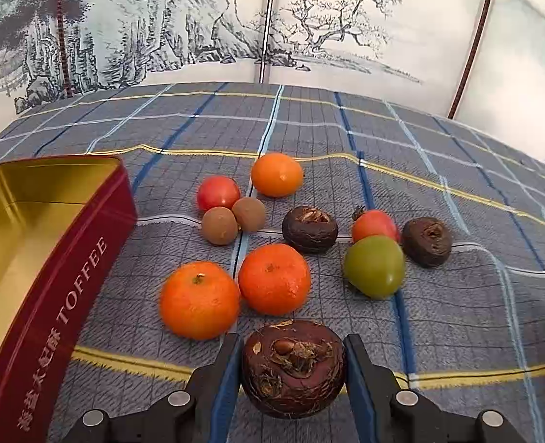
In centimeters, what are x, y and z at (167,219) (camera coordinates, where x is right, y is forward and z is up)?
(-7.9, 21.5, 0.3)

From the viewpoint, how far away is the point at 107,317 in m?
0.149

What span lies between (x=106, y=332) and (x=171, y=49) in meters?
0.651

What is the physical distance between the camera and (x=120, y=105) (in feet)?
1.417

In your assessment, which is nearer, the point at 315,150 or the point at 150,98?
the point at 315,150

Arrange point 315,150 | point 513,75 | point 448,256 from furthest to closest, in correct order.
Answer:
1. point 513,75
2. point 315,150
3. point 448,256

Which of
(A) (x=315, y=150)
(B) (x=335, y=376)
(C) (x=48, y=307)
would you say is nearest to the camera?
(B) (x=335, y=376)

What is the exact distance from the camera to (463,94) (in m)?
0.618

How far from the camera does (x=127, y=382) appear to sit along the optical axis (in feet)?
0.400

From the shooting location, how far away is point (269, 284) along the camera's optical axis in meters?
0.147

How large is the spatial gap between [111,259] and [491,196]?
16.26 inches

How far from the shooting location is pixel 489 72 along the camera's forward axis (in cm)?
55.9

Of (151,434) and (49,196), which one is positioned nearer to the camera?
(151,434)

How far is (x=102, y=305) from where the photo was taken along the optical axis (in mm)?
155

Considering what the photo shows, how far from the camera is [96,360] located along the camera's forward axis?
12.8 centimetres

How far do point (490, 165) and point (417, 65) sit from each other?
354mm

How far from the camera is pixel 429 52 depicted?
22.30 inches

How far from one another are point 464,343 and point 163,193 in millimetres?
253

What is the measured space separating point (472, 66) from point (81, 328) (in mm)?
882

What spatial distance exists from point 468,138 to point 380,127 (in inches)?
9.16

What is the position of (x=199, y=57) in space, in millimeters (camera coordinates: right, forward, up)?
(-172, 603, 386)

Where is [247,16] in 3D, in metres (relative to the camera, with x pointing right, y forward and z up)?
(-0.064, 0.551, 0.465)

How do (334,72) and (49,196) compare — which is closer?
(49,196)
